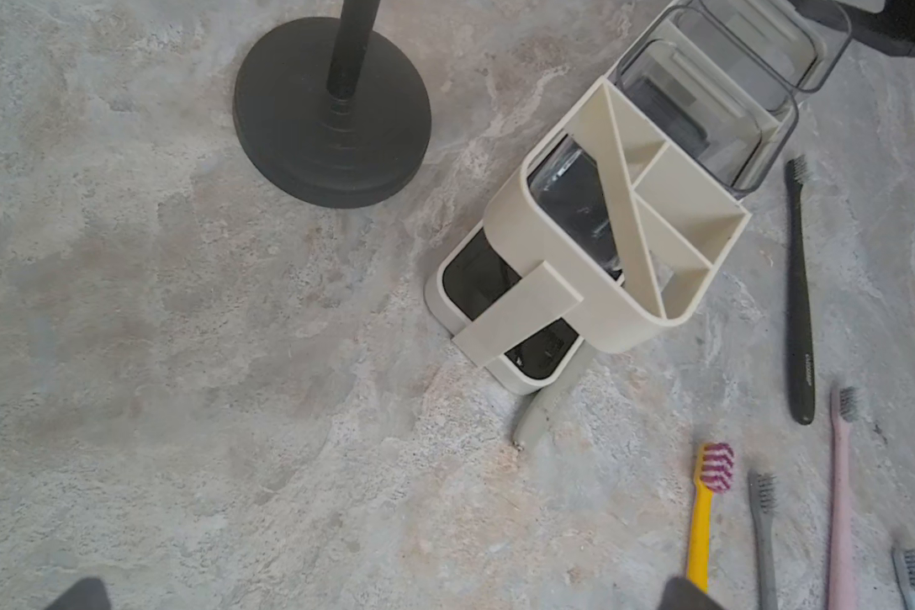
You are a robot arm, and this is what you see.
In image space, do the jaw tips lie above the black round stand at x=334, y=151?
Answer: no
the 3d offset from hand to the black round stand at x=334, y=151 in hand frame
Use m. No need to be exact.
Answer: 0.03 left / 0.01 up / 0.23 forward
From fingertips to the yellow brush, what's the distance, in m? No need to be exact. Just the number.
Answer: 0.26
